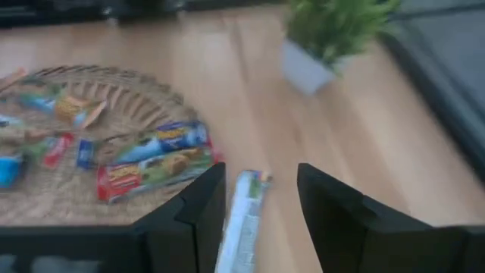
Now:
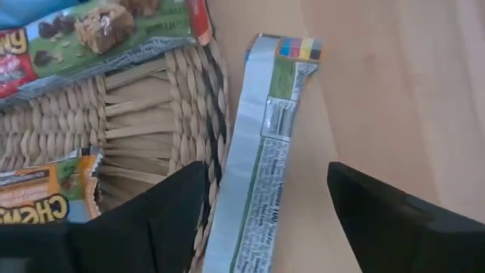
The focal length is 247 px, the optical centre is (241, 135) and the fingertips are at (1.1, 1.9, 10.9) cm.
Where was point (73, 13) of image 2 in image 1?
[163, 158]
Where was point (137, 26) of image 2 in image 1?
[189, 164]
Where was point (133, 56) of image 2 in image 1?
[183, 177]
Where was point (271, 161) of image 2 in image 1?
[249, 229]
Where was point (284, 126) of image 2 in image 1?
[255, 211]
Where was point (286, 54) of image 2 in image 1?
[255, 178]
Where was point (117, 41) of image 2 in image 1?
[180, 170]
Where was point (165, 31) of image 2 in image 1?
[201, 166]
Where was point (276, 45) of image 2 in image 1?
[250, 174]
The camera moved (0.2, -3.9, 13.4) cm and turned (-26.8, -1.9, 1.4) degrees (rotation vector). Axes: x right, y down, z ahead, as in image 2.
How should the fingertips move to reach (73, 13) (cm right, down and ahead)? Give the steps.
Match in image 1: (163, 158)
Lens distortion: small
Corrected for the turn = (163, 158) rotated by (26.8, 1.9, -1.4) degrees = (166, 40)
Disparity in x = 166 − 73 = 93 px
Pixels from centre = 166 − 241 = -75 px
Depth = (focal length × move right − pixels from centre × move ahead) / disparity = (247 × 0.2 − (-75) × 13.4) / 93 = (49.4 − (-1005)) / 93 = 1054.4 / 93 = 11.3 cm
Right of the camera ≈ -7.8 cm
Down from the camera ≈ -5.7 cm
Offset = (right, down, depth) − fingertips = (-7.8, -5.7, 11.3) − (1.1, 1.9, 10.9) = (-8.9, -7.6, 0.4) cm
If I closed now, would that point be between the fingertips? no
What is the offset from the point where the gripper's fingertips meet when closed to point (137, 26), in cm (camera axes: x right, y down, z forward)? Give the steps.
Match in image 1: (189, 164)
Lens distortion: small
Corrected for the turn = (189, 164) rotated by (26.8, 1.9, -1.4) degrees = (194, 46)
Disparity in x = 194 − 137 = 57 px
Pixels from centre = 194 − 241 = -47 px
Depth = (focal length × move right − pixels from centre × move ahead) / disparity = (247 × 0.2 − (-47) × 13.4) / 57 = (49.4 − (-629.8)) / 57 = 679.2 / 57 = 11.9 cm
Right of the camera = (x − centre x) × depth / focal length = (137 − 241) × 11.9 / 247 = -5.0 cm
Down from the camera = (y − centre y) × depth / focal length = (26 − 135) × 11.9 / 247 = -5.3 cm
Offset = (right, down, depth) − fingertips = (-5.0, -5.3, 11.9) − (1.1, 1.9, 10.9) = (-6.1, -7.2, 1.0) cm
If I closed now, would that point be between the fingertips? no
